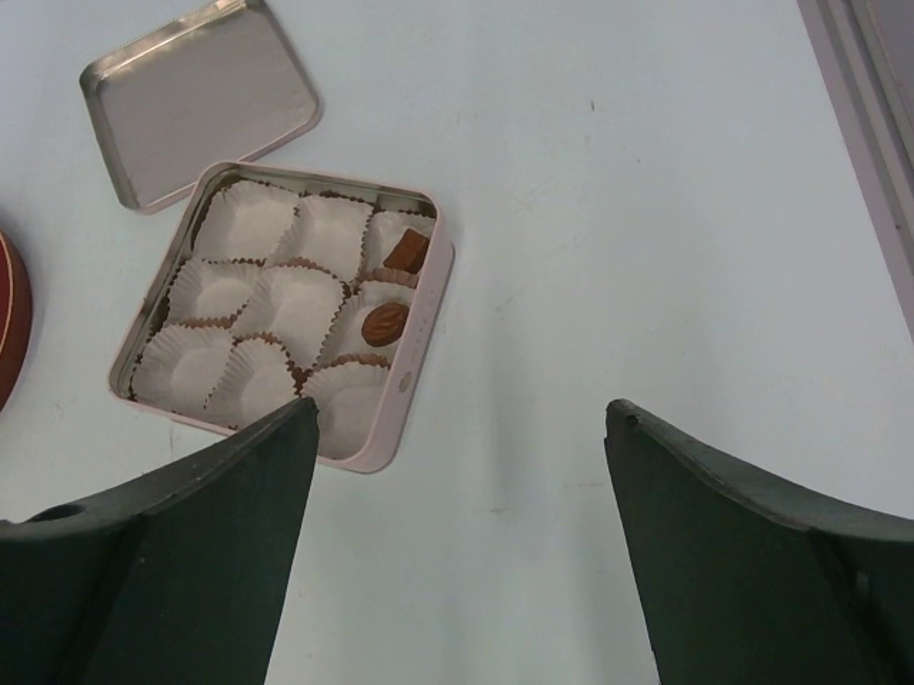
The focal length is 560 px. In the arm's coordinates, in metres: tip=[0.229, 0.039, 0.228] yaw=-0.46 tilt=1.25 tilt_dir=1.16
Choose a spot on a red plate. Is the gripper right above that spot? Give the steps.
Red plate: at (14, 277)
Going straight down, the gripper lands at: (513, 493)
Offset right in the picture ≈ -0.375 m
Offset up in the picture ≈ 0.162 m
Picture right, in the arm's axes = (cos(yaw), sin(yaw)) = (cos(-0.46), sin(-0.46)) = (0.896, -0.444)
Picture up, in the arm's axes = (-sin(yaw), cos(yaw)) = (0.444, 0.896)
Move = offset right × picture right + offset up × picture up = -0.375 × (0.896, -0.444) + 0.162 × (0.444, 0.896) = (-0.264, 0.312) m
Target = tip + move = (0.229, 0.039) + (-0.264, 0.312) = (-0.035, 0.351) m
Length of the move = √((-0.264)² + 0.312²) = 0.409 m
Lined up (within 0.02 m)? 0.409 ≥ 0.02, so no
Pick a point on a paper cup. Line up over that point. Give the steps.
Paper cup: at (182, 363)
Going straight down, the gripper lands at: (513, 493)
Offset right in the picture ≈ -0.230 m
Offset up in the picture ≈ 0.091 m
Picture right, in the arm's axes = (cos(yaw), sin(yaw)) = (cos(-0.46), sin(-0.46)) = (0.896, -0.444)
Picture up, in the arm's axes = (-sin(yaw), cos(yaw)) = (0.444, 0.896)
Move = offset right × picture right + offset up × picture up = -0.230 × (0.896, -0.444) + 0.091 × (0.444, 0.896) = (-0.166, 0.184) m
Target = tip + move = (0.229, 0.039) + (-0.166, 0.184) = (0.063, 0.223) m
Length of the move = √((-0.166)² + 0.184²) = 0.248 m
Already lined up (within 0.02 m)? 0.248 ≥ 0.02, so no
